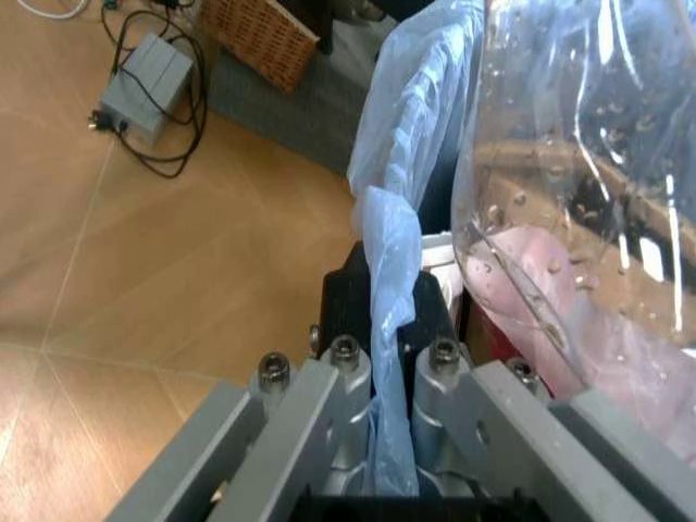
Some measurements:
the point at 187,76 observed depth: 101.9 cm
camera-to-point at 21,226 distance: 73.2 cm
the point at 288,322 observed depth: 95.0 cm
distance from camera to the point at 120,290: 78.0 cm
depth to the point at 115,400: 70.5 cm
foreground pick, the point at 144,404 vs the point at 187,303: The point at 144,404
